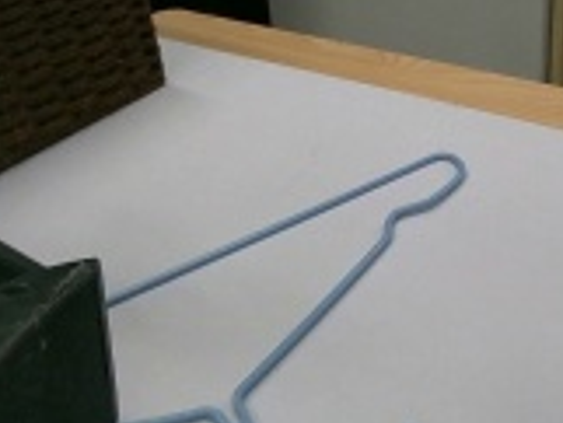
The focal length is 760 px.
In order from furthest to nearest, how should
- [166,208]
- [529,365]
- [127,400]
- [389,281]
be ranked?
1. [166,208]
2. [389,281]
3. [127,400]
4. [529,365]

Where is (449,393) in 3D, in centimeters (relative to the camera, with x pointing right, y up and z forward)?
(6.9, -7.4, 30.1)

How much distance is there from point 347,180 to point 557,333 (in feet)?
0.552

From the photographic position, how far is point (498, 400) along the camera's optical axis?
11.52 inches

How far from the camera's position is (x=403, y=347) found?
32.6 centimetres

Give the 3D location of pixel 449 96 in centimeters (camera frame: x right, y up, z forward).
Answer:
(12.6, 8.5, 55.6)

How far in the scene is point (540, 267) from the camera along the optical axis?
1.162 feet

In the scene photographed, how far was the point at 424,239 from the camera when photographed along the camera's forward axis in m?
0.388

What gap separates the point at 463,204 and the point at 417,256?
0.052 metres

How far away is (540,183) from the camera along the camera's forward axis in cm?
41.3

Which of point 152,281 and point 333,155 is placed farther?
point 333,155

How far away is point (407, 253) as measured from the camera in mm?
381

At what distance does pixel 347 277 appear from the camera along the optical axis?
0.368 meters

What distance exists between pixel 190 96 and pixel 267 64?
0.226ft

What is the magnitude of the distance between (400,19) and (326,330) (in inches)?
57.21

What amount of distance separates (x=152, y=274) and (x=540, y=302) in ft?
0.638

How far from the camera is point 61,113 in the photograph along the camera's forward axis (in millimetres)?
532

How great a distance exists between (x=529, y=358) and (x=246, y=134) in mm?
263

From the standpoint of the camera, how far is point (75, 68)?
532mm

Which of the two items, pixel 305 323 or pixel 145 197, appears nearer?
pixel 305 323

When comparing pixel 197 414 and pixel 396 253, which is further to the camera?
pixel 396 253

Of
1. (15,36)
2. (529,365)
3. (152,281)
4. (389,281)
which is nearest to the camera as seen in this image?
(529,365)

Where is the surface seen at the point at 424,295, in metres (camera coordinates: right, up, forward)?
(0.068, -0.040, 0.352)
